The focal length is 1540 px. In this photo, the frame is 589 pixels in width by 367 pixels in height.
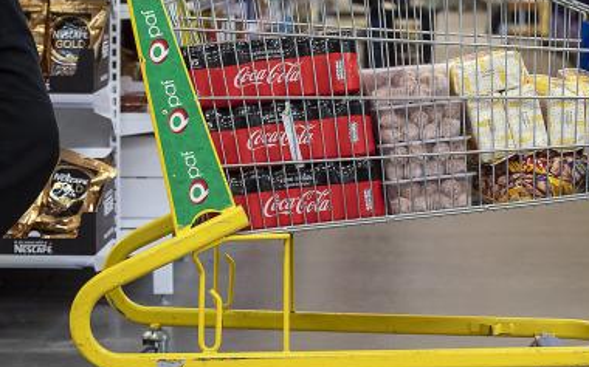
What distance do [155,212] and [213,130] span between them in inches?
71.5

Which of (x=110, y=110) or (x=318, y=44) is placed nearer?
(x=318, y=44)

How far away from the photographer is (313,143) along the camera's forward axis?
297 centimetres

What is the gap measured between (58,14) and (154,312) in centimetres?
115

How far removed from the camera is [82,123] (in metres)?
4.53

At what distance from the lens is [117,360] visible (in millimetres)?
2980

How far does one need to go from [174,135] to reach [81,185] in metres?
1.43

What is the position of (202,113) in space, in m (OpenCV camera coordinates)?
(-0.17, -0.13, 2.91)

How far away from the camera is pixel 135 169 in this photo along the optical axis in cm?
474

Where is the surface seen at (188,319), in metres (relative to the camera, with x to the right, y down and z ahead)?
(-0.23, 0.30, 3.39)

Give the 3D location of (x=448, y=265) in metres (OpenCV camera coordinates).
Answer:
(0.51, 0.27, 5.07)

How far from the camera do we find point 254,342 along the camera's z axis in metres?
3.88

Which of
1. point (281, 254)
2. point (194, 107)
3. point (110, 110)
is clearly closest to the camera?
point (194, 107)

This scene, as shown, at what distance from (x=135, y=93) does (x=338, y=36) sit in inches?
73.9

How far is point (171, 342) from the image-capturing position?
3.64 m

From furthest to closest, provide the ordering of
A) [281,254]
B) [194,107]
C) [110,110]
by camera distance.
[281,254], [110,110], [194,107]

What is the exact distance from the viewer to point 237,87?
2.94 meters

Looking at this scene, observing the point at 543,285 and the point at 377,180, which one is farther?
the point at 543,285

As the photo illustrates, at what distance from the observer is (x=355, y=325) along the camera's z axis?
3228mm

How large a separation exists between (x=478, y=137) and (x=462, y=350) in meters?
0.42

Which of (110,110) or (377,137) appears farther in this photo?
(110,110)

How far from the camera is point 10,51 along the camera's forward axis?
3.11 meters

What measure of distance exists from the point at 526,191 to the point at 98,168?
1603mm
